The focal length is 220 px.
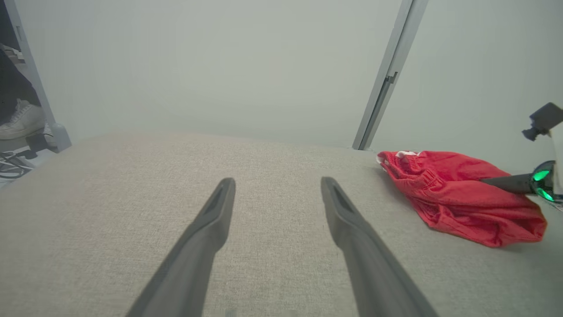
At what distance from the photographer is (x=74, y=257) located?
0.566ft

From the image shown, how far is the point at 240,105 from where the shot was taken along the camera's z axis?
64.3cm

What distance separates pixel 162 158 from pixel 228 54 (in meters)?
0.385

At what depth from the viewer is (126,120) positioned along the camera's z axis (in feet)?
2.072

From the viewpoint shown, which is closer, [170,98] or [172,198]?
[172,198]

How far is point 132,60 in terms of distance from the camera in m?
0.551

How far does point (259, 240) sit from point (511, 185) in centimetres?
29.3

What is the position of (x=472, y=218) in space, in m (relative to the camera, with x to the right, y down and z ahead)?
(0.228, 0.062, 0.251)

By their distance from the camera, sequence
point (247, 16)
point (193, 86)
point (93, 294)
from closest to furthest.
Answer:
point (93, 294) → point (247, 16) → point (193, 86)

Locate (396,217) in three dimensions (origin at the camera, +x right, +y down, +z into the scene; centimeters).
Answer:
(14.0, 6.2, 26.3)

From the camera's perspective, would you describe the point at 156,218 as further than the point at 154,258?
Yes

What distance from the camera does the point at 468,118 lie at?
0.722 meters

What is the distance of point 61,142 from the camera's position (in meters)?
0.652

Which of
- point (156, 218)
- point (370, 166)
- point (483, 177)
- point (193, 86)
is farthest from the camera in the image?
point (193, 86)

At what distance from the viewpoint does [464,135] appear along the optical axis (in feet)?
2.475

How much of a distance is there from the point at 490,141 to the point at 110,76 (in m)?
1.253

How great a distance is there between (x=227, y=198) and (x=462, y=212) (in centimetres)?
29.8

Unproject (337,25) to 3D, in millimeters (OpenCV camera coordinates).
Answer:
(144, -369, 560)

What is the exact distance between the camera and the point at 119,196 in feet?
0.783

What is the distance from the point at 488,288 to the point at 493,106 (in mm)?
784

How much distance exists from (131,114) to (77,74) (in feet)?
0.511

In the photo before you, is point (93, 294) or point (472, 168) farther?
point (472, 168)

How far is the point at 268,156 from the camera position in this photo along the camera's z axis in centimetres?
36.3
